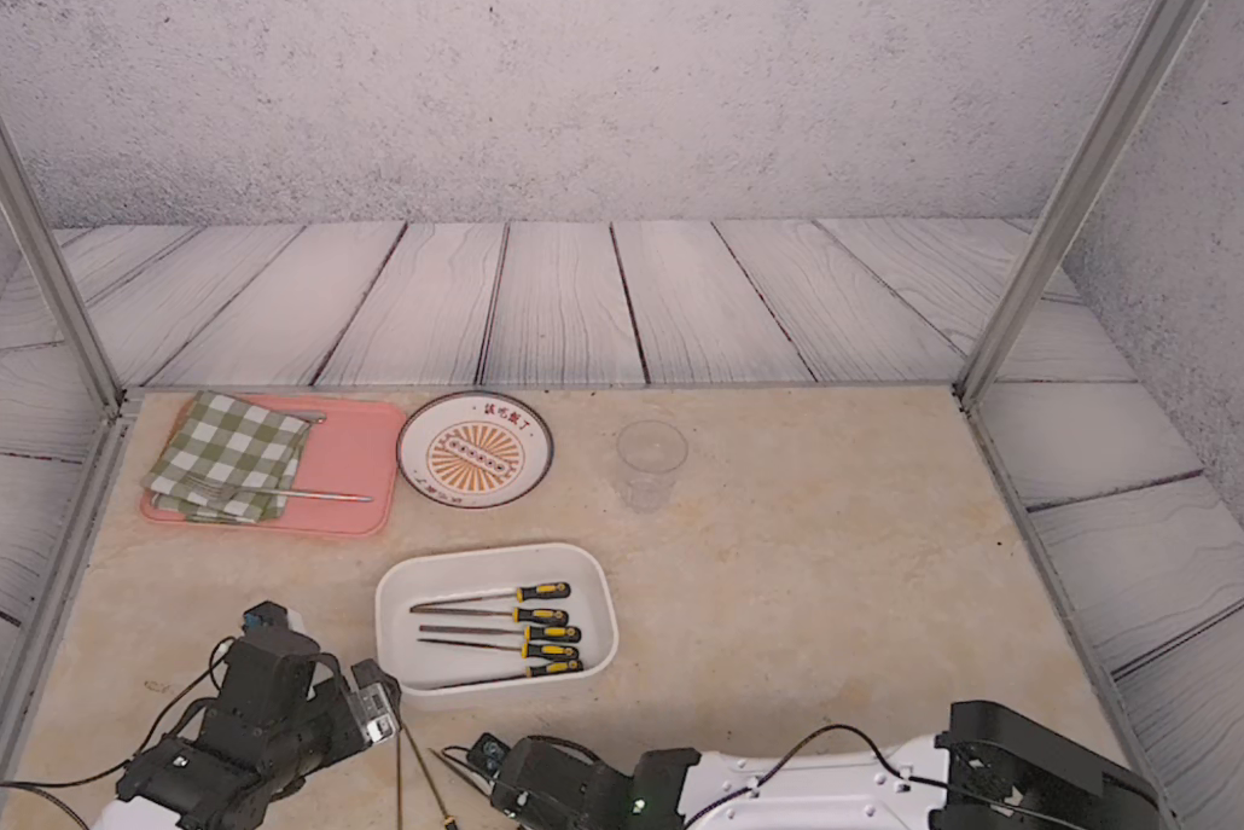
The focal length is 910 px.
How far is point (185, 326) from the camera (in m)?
1.192
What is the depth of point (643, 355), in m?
1.239
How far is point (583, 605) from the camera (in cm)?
101.0
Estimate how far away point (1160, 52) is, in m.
0.897
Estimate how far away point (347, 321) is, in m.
1.191
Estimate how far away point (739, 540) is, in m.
1.082
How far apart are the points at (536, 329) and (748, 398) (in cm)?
30.4
